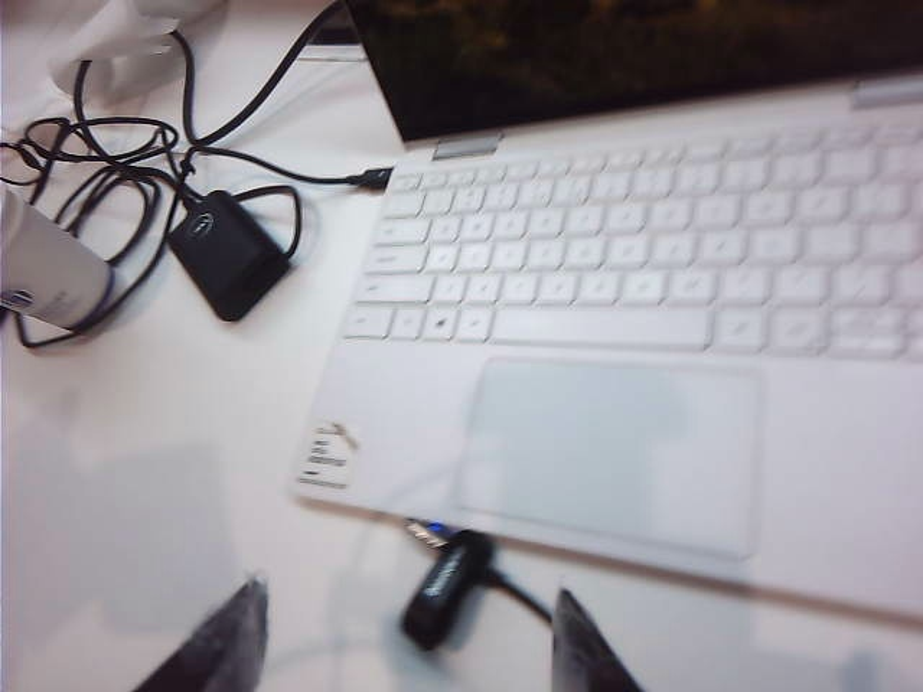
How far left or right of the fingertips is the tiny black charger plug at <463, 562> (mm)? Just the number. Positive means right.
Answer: +4
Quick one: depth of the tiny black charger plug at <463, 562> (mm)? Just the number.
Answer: 252
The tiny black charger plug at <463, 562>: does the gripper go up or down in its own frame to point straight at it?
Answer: down
